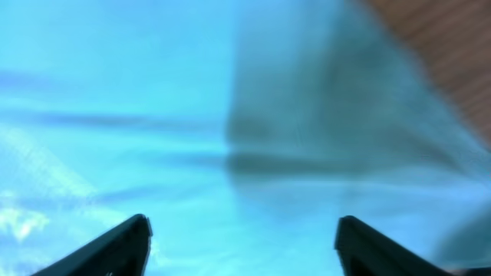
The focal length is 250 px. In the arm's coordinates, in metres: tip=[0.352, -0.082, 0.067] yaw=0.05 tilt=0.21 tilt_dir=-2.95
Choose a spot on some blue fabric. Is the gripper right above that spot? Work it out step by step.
Blue fabric: pixel (239, 118)
Going straight down, the gripper lands at: (268, 139)
Error right in the image ≈ -0.019 m
Error up in the image ≈ 0.013 m
Image right, in the arm's axes = (cos(yaw), sin(yaw)) = (cos(0.05), sin(0.05)) = (0.999, 0.050)
Image up, in the arm's axes = (-sin(yaw), cos(yaw)) = (-0.050, 0.999)
Move = error right × image right + error up × image up = -0.019 × (0.999, 0.050) + 0.013 × (-0.050, 0.999) = (-0.020, 0.012) m
New position = tip + move = (0.352, -0.082) + (-0.020, 0.012) = (0.332, -0.070) m
Length of the move = √((-0.020)² + 0.012²) = 0.023 m
Lined up (within 0.02 m)? 0.023 ≥ 0.02, so no
